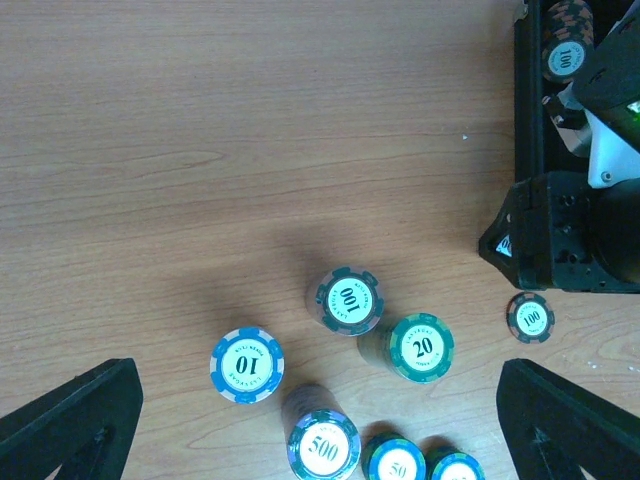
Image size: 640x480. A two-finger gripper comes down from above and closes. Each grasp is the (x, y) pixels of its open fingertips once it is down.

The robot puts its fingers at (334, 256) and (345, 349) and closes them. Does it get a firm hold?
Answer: Yes

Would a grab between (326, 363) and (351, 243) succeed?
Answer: Yes

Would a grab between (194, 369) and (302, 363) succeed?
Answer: Yes

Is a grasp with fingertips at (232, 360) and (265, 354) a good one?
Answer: No

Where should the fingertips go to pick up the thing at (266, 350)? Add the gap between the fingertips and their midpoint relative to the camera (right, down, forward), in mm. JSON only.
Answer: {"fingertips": [[200, 344], [297, 372]], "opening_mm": 62, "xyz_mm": [-41, 71, 239]}

